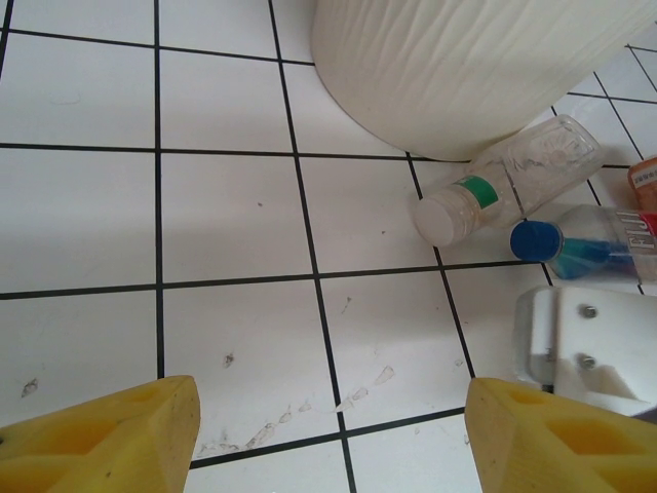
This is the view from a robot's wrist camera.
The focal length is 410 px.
**Question:** Measure how much further back the surface at <472, 230> is relative to the surface at <127, 280>.
**Answer:** About 0.047m.

**Question:** Find the distance between the surface at <496, 187> and the camera.
**Answer:** About 0.313m.

**Question:** I'm wondering how far the surface at <245, 342> is from the surface at <525, 92>.
**Answer:** About 0.251m.

**Question:** Which has the larger depth value, the surface at <213, 75> or the surface at <245, 342>?
**Answer:** The surface at <213, 75>.

**Question:** What is the true 3D distance from the surface at <472, 230> to the surface at <496, 187>?
**Answer:** About 0.051m.

**Question:** Compute the norm of the vector from the surface at <213, 75> to the surface at <127, 280>.
**Answer:** About 0.181m.

